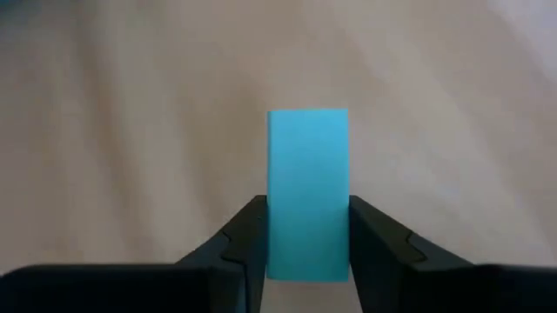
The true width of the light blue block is 3 cm.
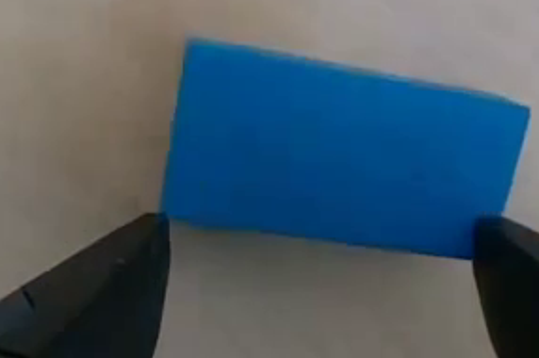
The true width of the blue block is 3 cm.
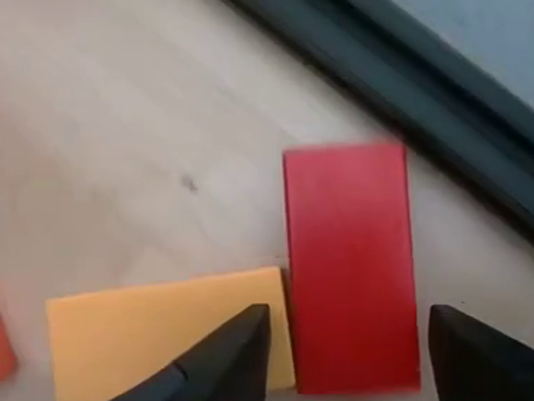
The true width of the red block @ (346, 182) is 3 cm.
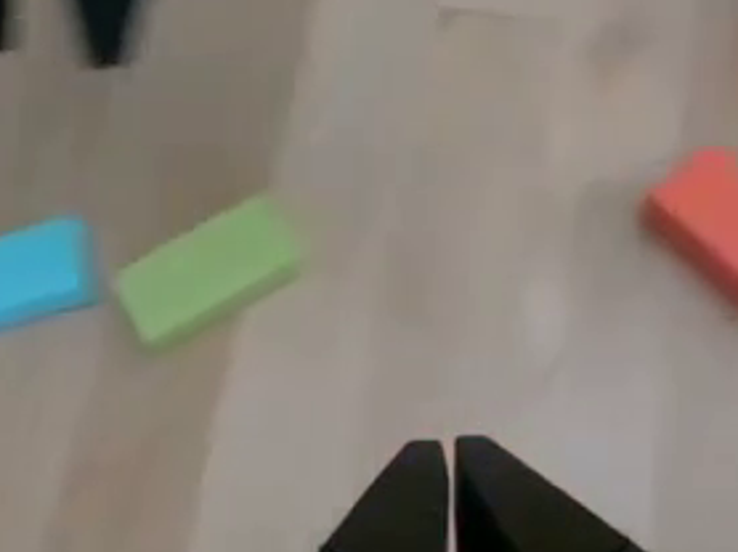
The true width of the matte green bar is 3 cm.
